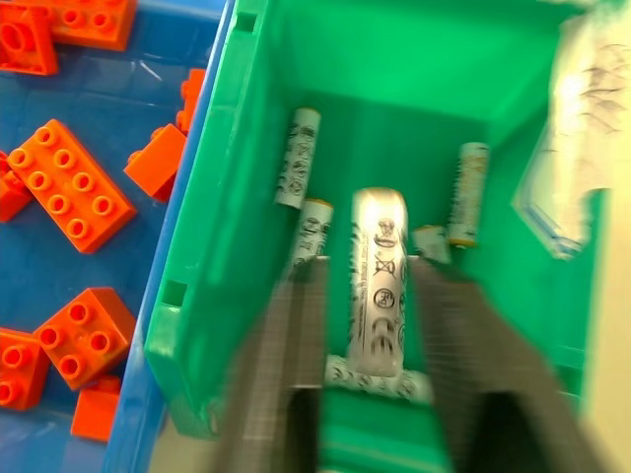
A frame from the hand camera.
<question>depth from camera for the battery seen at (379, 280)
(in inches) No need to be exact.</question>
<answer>4</answer>
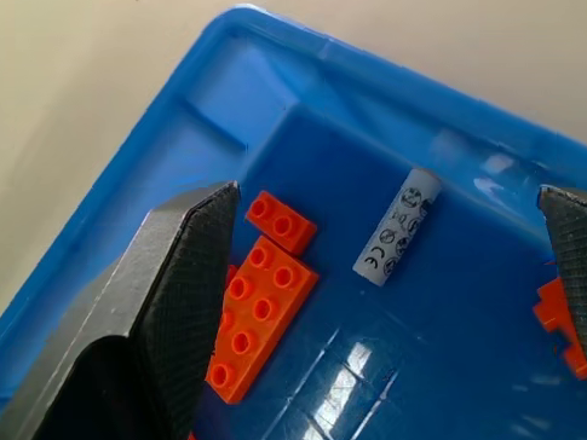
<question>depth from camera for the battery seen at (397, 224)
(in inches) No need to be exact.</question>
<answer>7</answer>
